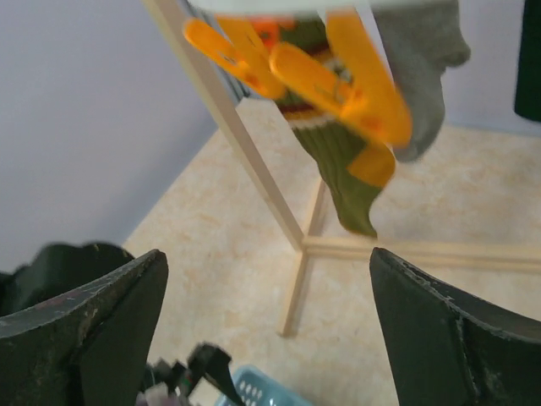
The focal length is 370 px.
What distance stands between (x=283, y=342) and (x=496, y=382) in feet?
1.55

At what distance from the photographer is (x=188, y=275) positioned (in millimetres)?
642

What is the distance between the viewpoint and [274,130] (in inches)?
31.17

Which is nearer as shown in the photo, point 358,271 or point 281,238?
point 358,271

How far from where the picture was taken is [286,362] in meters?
0.49

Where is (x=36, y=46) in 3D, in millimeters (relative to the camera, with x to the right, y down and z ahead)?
(-381, -254, 598)

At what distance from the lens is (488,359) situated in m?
0.07

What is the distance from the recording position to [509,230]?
19.01 inches

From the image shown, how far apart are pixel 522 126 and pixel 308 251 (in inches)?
15.45

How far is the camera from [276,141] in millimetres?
768

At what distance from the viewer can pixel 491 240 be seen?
1.587 feet

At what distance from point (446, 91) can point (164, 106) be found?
1.852ft

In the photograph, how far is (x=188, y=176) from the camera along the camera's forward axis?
806 millimetres

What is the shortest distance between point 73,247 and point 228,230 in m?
0.43

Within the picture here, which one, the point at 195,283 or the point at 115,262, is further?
the point at 195,283

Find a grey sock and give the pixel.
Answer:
(422, 59)

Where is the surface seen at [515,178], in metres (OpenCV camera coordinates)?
(0.359, -0.037, 0.524)
